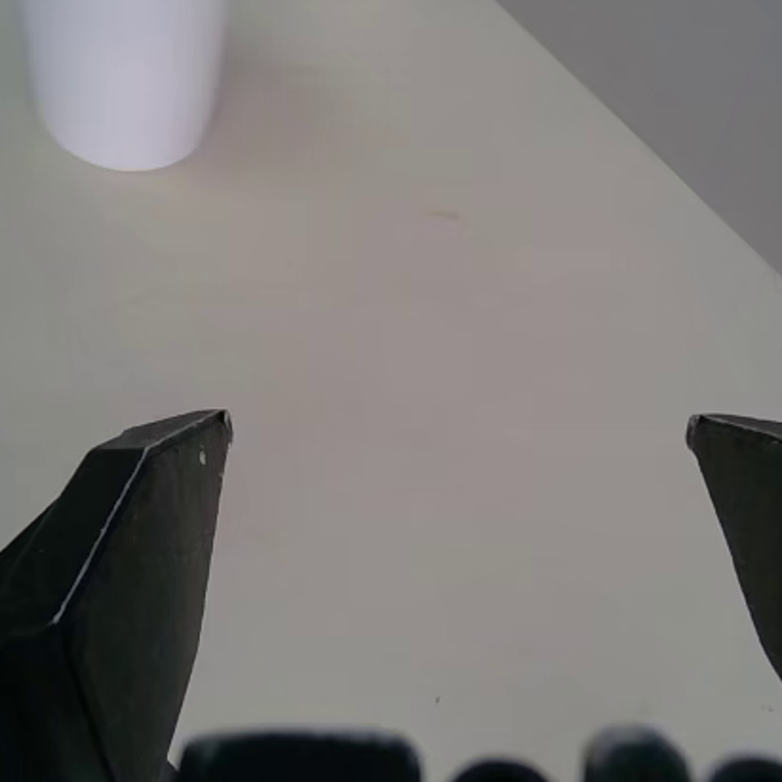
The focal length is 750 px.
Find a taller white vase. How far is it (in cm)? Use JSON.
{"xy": [151, 86], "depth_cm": 29.8}
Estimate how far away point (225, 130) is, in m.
0.357
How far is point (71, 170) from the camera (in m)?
0.321
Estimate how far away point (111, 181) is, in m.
0.326
